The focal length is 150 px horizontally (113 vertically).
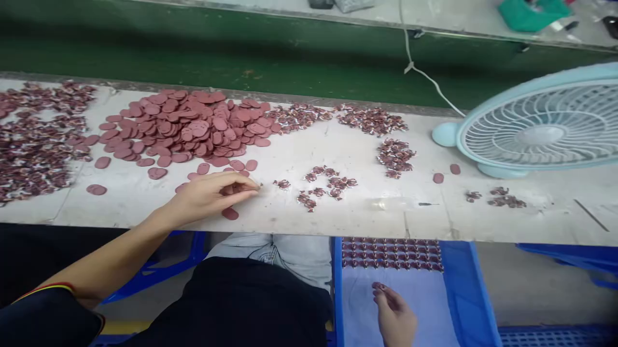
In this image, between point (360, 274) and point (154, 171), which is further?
point (360, 274)

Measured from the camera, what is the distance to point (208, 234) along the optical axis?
86.9 centimetres

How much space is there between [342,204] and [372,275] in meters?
0.423

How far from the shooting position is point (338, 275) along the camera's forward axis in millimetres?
419

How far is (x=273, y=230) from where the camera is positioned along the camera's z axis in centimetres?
30.3

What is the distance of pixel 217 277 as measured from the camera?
416 millimetres

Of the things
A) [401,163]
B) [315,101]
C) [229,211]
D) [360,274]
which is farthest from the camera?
[360,274]

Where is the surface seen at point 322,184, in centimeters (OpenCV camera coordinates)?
(3.8, 2.0, 32.8)

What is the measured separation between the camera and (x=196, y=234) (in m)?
0.850

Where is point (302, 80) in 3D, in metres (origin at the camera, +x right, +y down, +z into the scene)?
(-0.007, -0.351, 0.411)

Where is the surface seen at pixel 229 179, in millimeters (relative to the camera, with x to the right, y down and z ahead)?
(-114, 5, 227)

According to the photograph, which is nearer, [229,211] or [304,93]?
[229,211]

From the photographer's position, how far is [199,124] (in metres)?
0.298

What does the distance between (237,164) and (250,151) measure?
4.8 cm

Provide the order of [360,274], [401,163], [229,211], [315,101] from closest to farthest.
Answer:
[229,211], [401,163], [315,101], [360,274]

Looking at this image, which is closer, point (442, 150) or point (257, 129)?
point (257, 129)

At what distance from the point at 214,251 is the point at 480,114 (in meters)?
0.719

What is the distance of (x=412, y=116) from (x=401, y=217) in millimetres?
341

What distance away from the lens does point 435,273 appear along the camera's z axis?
0.498 meters

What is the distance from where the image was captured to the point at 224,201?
24.0 cm

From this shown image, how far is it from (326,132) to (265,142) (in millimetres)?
149

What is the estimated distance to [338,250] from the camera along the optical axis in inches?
16.75

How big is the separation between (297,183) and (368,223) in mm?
186
